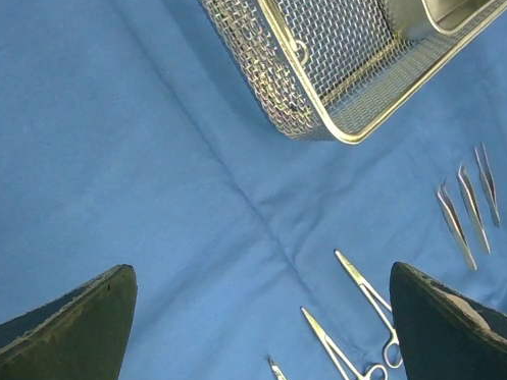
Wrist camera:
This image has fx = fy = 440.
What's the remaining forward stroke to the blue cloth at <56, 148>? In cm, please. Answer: around 11.6 cm
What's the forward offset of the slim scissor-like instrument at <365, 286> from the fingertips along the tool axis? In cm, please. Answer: around 12.3 cm
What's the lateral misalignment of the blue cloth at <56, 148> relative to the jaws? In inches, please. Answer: left by 4.8 in
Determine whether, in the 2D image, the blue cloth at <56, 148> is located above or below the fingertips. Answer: above
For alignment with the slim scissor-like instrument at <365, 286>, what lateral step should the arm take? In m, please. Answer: right by 0.093 m
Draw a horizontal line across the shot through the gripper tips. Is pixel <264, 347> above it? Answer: no
